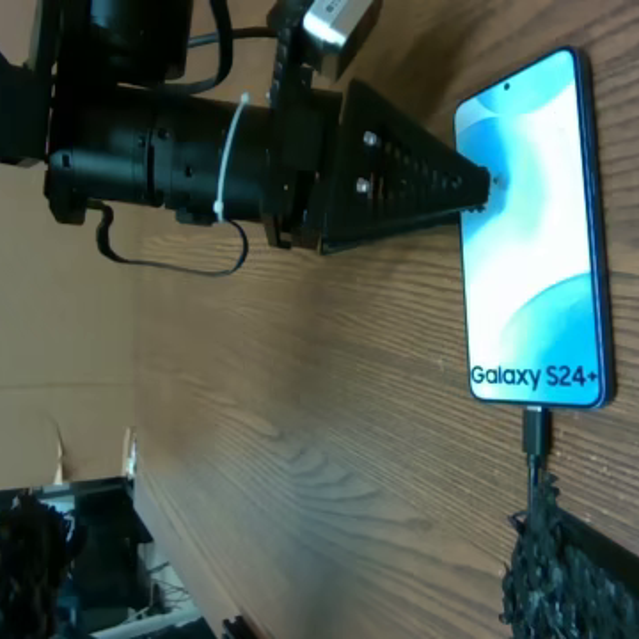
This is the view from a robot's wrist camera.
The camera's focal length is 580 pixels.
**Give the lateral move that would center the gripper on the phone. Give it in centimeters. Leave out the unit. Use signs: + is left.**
-11.0

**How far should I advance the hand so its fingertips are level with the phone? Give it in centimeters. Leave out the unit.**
17.8

